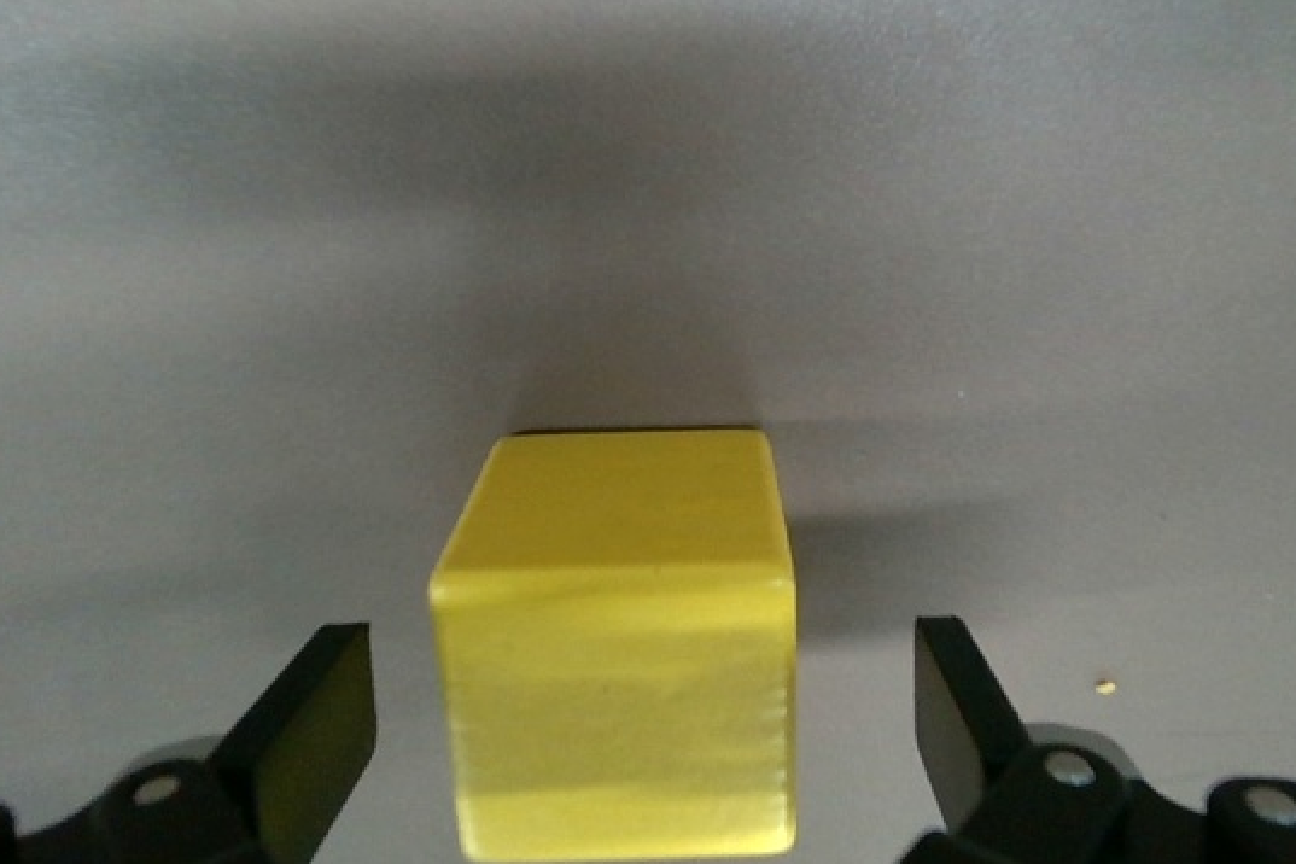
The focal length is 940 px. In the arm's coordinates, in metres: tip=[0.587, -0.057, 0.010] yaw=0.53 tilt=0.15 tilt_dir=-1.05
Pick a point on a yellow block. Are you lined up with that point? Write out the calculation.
Yellow block: pixel (611, 582)
Spot straight below the gripper: (644, 638)
Error right in the picture ≈ -0.002 m
Error up in the picture ≈ 0.029 m
Picture right, in the arm's axes = (cos(yaw), sin(yaw)) = (cos(0.53), sin(0.53)) = (0.863, 0.506)
Picture up, in the arm's axes = (-sin(yaw), cos(yaw)) = (-0.506, 0.863)
Move = error right × picture right + error up × picture up = -0.002 × (0.863, 0.506) + 0.029 × (-0.506, 0.863) = (-0.016, 0.024) m
Goal = tip + move = (0.587, -0.057) + (-0.016, 0.024) = (0.571, -0.033) m
Length of the move = √((-0.016)² + 0.024²) = 0.029 m
Lined up (within 0.02 m)? 0.029 ≥ 0.02, so no
